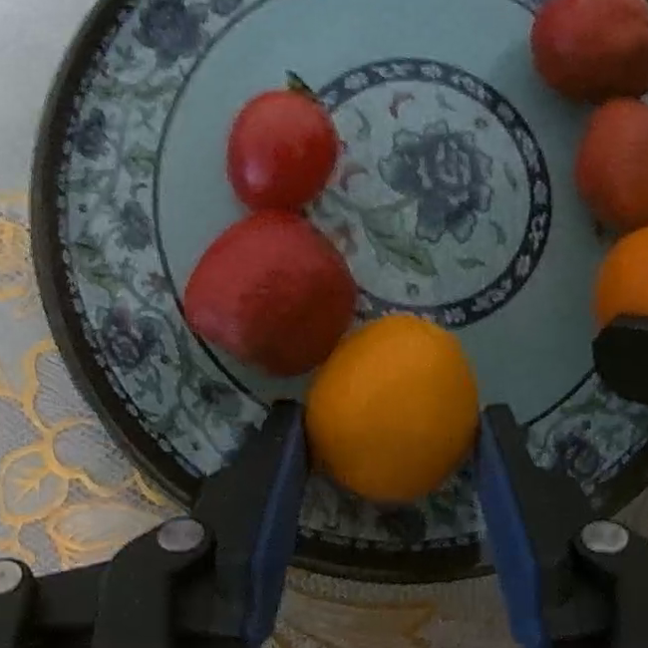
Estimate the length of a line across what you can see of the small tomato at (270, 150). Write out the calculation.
True span ≈ 2.4 cm
Edge pixels: (226, 150), (340, 150)
Span in pixels = 340 - 226 = 114 px
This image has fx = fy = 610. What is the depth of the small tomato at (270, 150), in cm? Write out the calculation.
Depth = focal length · true span / span in pixels = 610 · 2.4 / 114 = 12.8 cm
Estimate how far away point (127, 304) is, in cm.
12.3
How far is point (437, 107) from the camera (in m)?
0.15
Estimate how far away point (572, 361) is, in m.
0.15
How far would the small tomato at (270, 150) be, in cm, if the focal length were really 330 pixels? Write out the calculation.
Depth = focal length · true span / span in pixels = 330 · 2.4 / 114 = 6.9 cm
